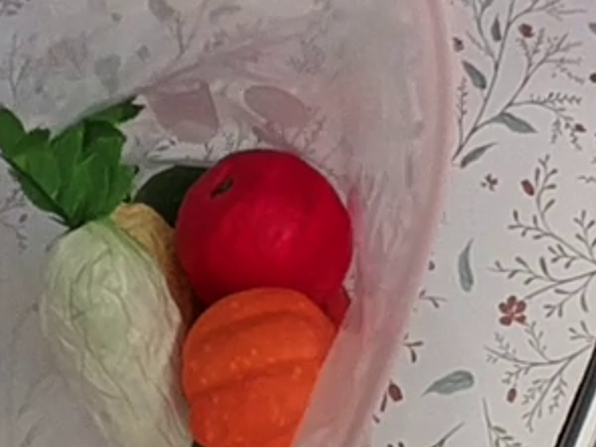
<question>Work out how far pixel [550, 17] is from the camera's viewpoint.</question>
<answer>45.7 centimeters</answer>
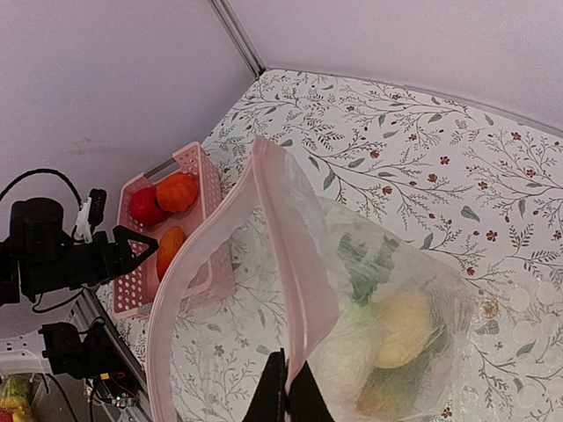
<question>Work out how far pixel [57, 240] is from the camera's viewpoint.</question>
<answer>29.0 centimeters</answer>
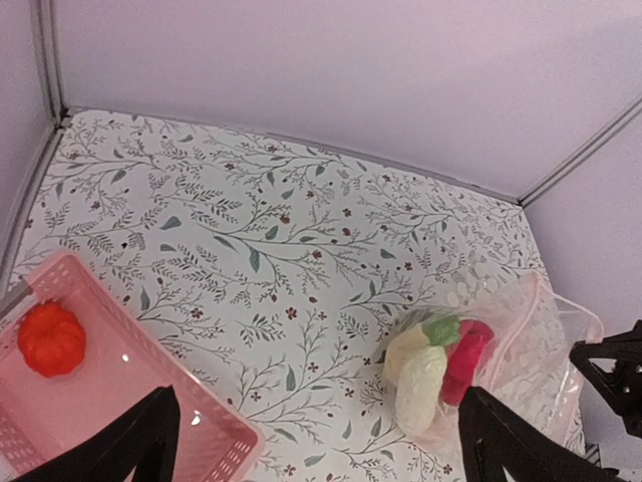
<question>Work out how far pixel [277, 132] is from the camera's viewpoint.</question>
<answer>62.3 centimeters</answer>
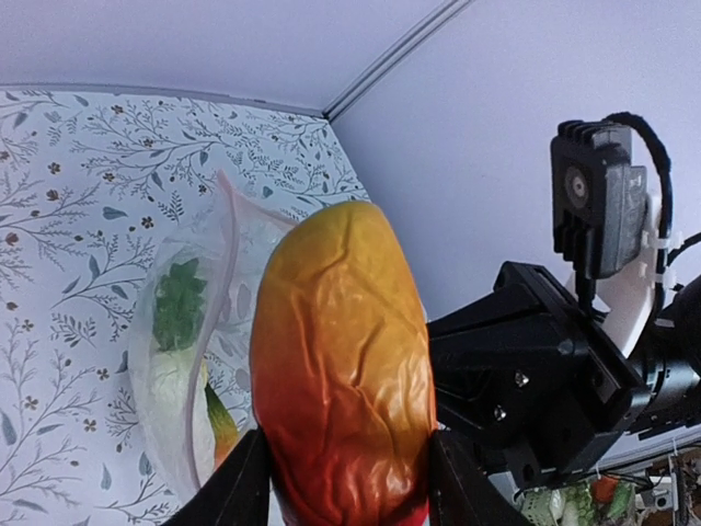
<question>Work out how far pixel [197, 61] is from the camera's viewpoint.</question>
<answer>52.9 centimeters</answer>
